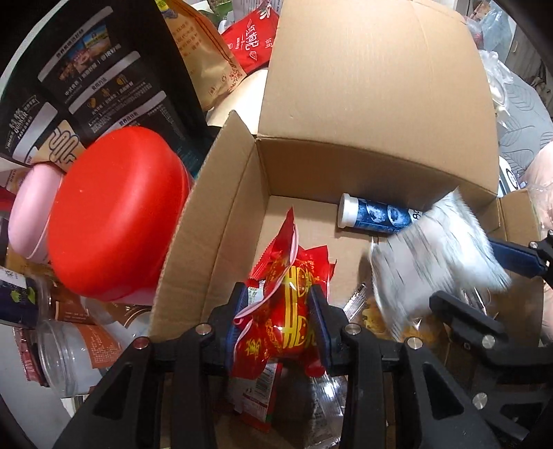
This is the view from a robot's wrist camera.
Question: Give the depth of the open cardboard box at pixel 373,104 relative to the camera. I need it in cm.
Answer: Roughly 12.7 centimetres.

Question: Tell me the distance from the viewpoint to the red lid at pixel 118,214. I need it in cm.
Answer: 6.9 centimetres, roughly.

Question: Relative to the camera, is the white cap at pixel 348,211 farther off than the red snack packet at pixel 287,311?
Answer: Yes.

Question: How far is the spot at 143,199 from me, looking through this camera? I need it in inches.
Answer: 2.9 inches or so.

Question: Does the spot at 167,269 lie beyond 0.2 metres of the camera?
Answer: No.

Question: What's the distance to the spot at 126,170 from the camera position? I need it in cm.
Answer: The spot at 126,170 sits about 7.5 centimetres away.

